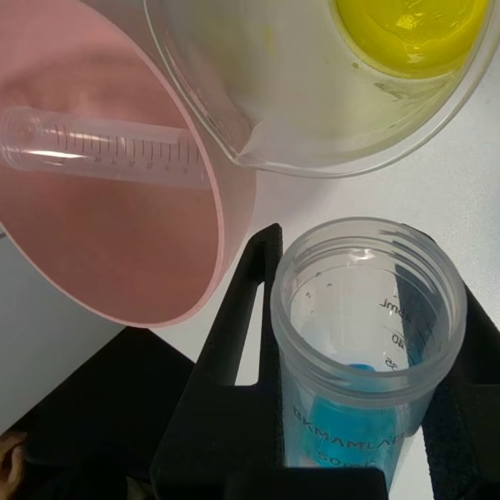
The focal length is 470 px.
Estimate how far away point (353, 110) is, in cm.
20.8
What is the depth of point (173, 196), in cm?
26.8
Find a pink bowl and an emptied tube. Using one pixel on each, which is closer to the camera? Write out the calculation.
Pink bowl: pixel (130, 244), depth ≈ 26.7 cm
Emptied tube: pixel (112, 149), depth ≈ 22.3 cm
Depths: 22.3 < 26.7
Answer: emptied tube
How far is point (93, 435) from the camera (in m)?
0.848
